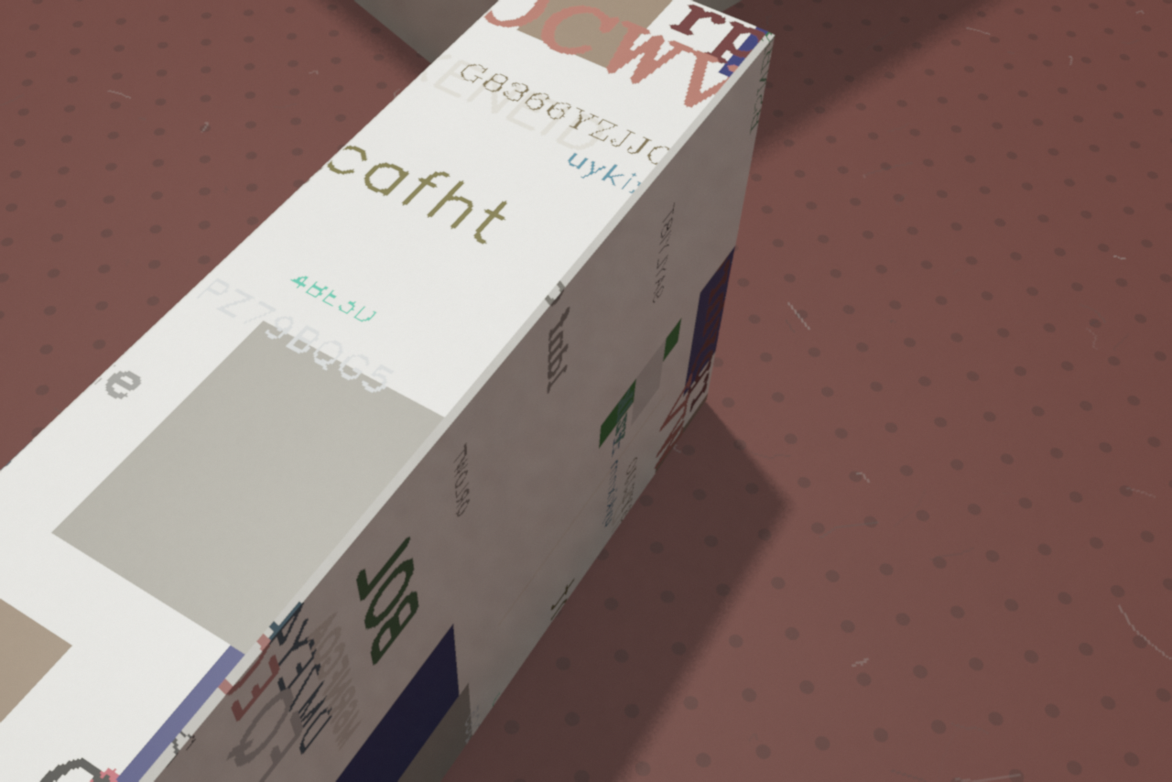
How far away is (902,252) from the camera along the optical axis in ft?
0.98

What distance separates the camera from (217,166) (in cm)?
30.5

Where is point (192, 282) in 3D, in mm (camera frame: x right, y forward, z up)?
(-82, 284, 23)

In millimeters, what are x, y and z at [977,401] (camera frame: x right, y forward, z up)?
(79, 274, -2)

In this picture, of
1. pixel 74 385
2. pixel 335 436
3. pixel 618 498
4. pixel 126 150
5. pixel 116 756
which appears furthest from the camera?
pixel 126 150

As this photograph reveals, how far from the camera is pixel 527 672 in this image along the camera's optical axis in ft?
0.77

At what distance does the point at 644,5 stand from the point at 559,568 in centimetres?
9.2

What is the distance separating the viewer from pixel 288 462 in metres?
0.15

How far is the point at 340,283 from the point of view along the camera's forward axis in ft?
0.54

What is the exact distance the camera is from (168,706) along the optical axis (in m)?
0.13

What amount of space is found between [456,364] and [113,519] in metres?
0.04

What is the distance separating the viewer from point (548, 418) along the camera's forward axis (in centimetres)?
18.5

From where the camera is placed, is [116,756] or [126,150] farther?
[126,150]

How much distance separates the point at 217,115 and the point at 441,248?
16.7 centimetres

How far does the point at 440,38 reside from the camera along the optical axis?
0.32m

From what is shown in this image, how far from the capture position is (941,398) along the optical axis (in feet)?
0.90

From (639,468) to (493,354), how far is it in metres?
0.09

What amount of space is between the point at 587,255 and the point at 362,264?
0.03 m

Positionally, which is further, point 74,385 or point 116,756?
point 74,385

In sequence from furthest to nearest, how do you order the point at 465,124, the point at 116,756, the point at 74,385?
1. the point at 74,385
2. the point at 465,124
3. the point at 116,756

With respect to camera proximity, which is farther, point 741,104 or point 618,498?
point 618,498

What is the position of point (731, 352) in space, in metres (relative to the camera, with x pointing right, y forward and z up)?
(0.030, 0.279, 0.008)
